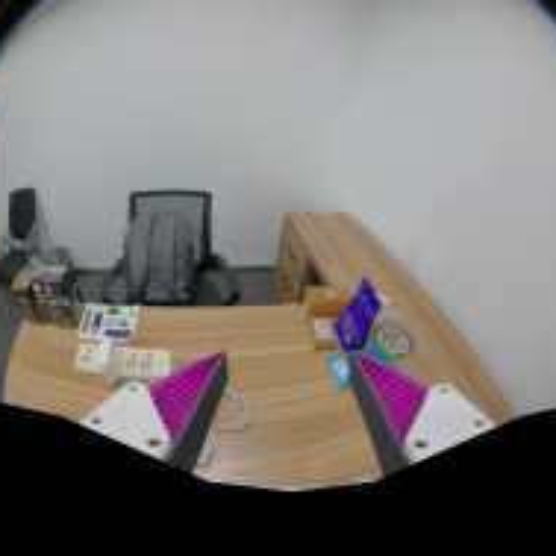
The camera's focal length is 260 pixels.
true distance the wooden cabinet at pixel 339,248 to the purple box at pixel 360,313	22.7 in.
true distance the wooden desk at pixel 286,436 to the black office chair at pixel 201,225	38.3 in.
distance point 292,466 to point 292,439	2.6 in.
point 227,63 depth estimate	42.6 in.
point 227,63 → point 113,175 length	39.3 in.
